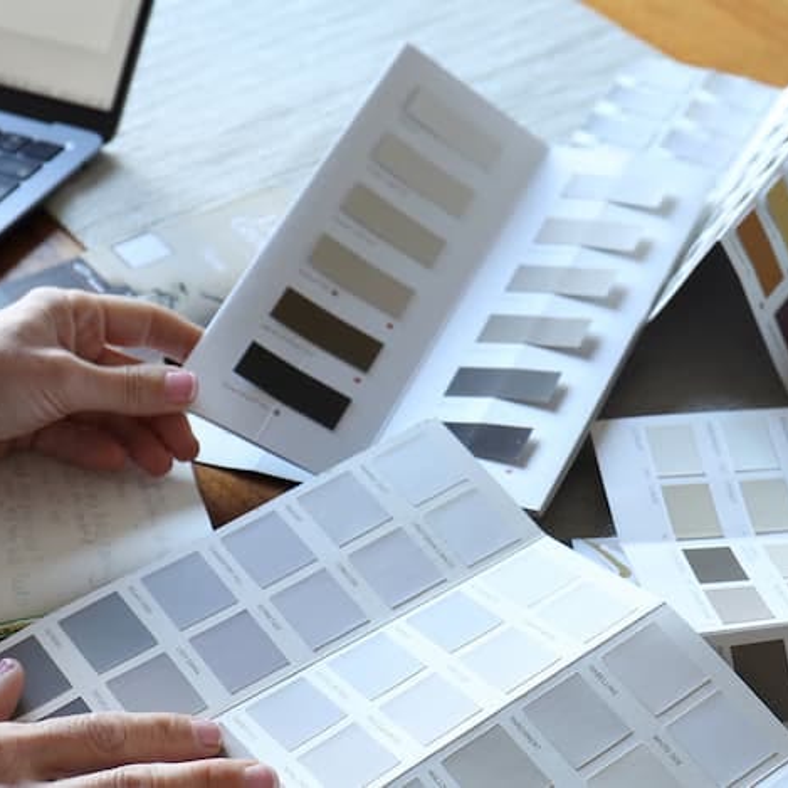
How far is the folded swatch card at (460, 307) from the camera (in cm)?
95.7
